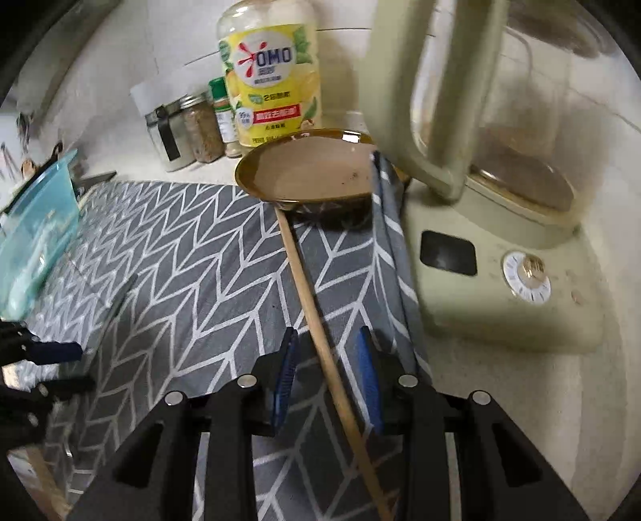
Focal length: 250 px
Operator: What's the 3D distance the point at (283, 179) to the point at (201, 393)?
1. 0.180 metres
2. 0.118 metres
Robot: 1
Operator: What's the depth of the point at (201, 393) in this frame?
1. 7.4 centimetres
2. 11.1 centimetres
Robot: 2
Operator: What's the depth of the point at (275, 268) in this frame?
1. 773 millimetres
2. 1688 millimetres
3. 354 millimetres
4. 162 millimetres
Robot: 4
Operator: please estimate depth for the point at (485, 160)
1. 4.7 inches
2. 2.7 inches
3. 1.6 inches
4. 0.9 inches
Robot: 1
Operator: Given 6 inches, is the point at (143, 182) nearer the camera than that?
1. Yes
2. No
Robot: 2
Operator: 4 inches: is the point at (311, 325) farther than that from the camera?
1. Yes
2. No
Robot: 1
